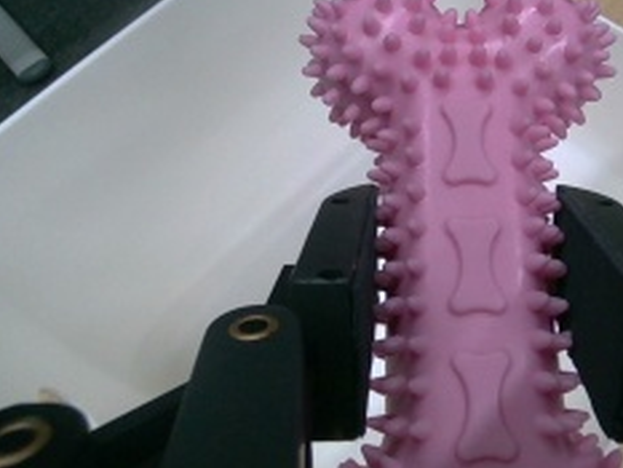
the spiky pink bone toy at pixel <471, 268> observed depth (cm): 8.5
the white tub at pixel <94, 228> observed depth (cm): 23.5
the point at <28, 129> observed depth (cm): 19.2
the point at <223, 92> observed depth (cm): 23.8
